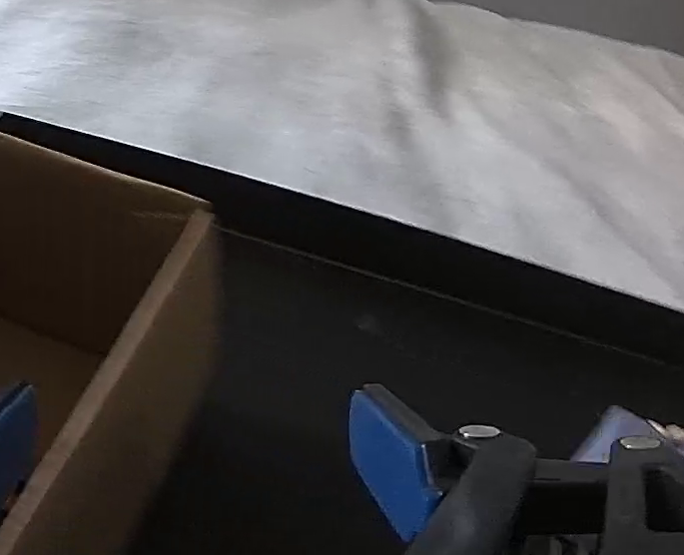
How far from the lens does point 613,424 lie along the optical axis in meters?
0.266

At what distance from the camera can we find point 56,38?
1.703 feet

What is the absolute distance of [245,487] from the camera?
266 millimetres

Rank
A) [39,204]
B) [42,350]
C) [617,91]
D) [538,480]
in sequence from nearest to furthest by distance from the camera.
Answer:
[538,480] → [39,204] → [42,350] → [617,91]

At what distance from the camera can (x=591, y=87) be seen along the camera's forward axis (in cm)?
57.4

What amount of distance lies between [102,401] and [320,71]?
1.339ft

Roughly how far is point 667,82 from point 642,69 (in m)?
0.026

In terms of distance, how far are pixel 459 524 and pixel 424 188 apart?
1.231 ft

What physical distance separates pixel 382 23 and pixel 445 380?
388 millimetres

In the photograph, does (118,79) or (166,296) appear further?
(118,79)

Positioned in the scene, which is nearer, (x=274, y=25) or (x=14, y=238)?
(x=14, y=238)

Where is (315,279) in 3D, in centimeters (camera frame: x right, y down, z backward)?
(-1.3, 0.1, -35.0)

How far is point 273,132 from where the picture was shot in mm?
465

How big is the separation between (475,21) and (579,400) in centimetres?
42.5

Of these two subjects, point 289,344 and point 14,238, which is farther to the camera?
point 289,344

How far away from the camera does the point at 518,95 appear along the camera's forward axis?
0.548 meters

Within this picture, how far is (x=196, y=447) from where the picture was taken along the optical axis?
0.902ft

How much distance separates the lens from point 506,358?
13.17 inches

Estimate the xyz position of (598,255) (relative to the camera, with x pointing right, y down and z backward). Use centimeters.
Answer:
(15.0, -1.1, -41.6)

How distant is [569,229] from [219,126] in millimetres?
227

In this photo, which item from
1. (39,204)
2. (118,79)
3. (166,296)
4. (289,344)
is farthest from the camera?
(118,79)

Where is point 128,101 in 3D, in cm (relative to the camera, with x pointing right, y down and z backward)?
(-14.0, -11.6, -46.8)

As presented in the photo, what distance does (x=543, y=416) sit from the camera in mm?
314
